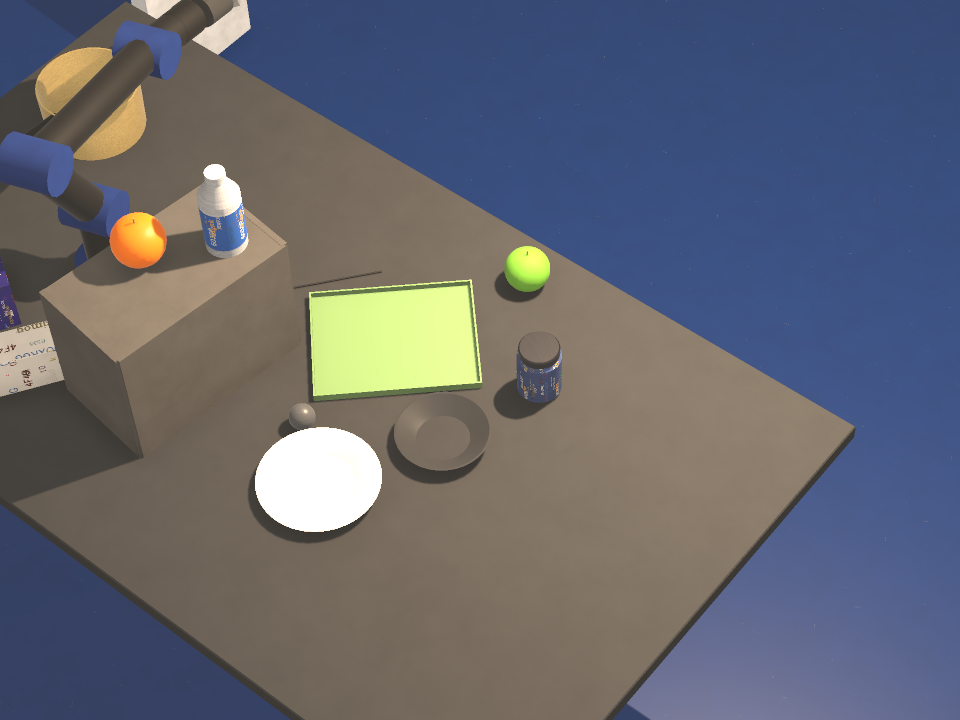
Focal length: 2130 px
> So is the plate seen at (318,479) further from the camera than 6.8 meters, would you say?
Nope.
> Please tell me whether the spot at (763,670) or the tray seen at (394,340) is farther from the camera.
The spot at (763,670).
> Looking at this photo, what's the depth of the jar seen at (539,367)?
3.10 meters.
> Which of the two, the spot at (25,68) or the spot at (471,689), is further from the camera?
The spot at (25,68).
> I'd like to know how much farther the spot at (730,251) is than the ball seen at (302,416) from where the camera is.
1.35 meters.
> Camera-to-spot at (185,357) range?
3.06 meters.
